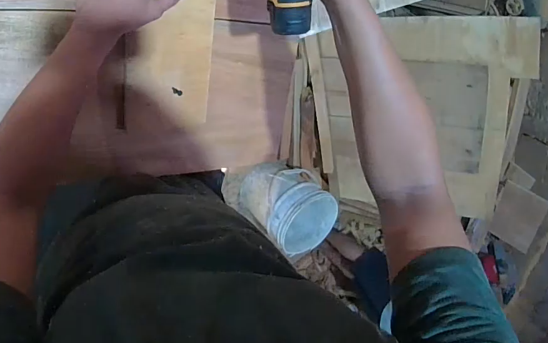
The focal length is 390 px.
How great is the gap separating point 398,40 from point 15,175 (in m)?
1.433

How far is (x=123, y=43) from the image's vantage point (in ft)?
1.516

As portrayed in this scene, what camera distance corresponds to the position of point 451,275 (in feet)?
0.990

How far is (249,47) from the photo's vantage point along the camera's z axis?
0.602m

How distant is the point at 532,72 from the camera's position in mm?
1231

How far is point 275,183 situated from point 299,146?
0.254 m

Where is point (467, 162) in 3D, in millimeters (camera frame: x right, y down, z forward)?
(892, -10, 1611)

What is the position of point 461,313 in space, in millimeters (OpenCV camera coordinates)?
(157, 122, 277)

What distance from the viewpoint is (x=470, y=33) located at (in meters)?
1.278

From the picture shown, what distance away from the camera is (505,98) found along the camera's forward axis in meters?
1.355

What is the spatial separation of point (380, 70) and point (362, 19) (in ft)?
0.174

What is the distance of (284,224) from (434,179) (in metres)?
1.344

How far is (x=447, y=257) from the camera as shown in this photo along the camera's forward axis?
316mm

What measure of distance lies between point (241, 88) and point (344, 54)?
0.283 meters

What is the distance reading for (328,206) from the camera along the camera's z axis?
1.798 metres

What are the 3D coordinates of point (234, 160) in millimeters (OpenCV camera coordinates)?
(-72, -20, 700)

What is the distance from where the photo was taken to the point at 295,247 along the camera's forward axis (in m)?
1.890
